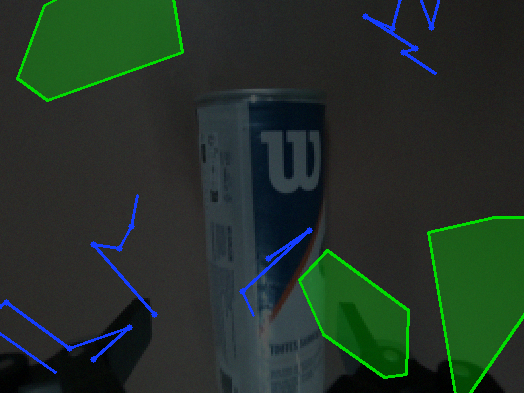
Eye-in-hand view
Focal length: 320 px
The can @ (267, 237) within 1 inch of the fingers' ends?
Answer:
no
